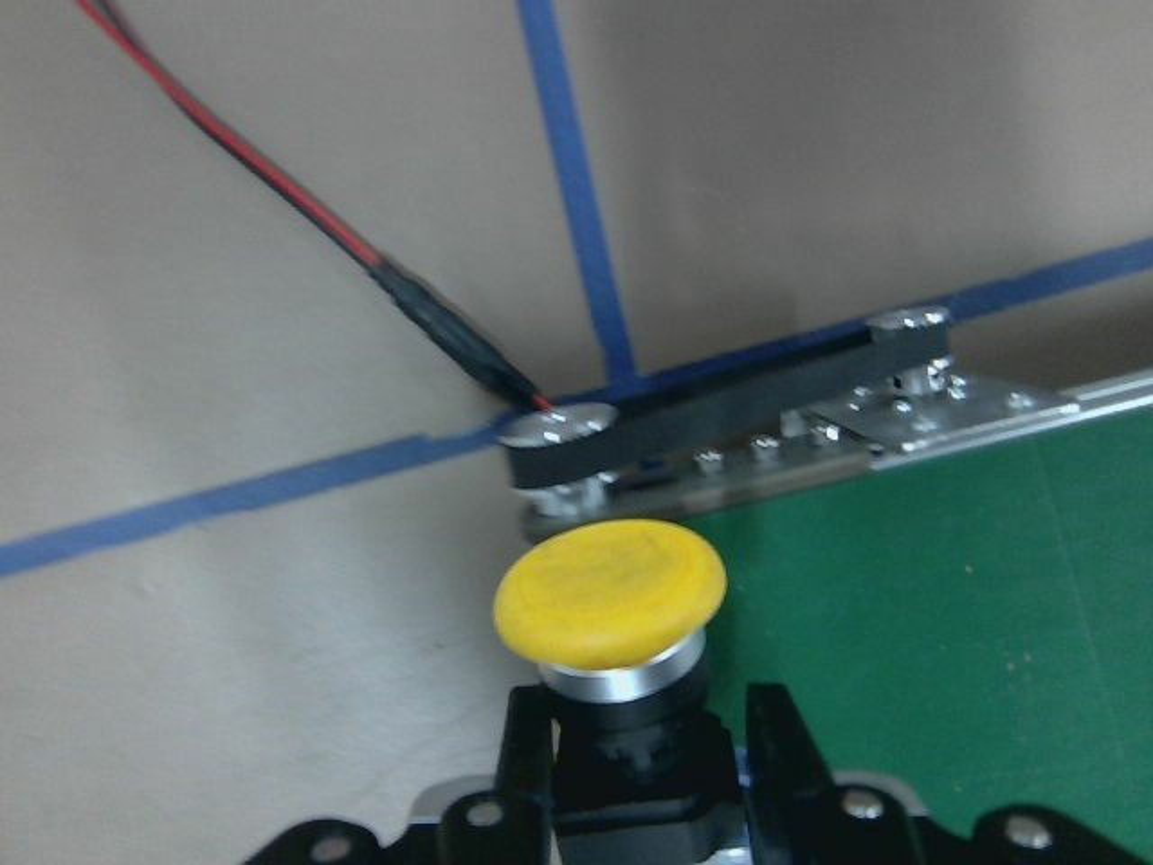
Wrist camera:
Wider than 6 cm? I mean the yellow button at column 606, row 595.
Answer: no
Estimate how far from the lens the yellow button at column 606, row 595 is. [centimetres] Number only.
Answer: 13.7
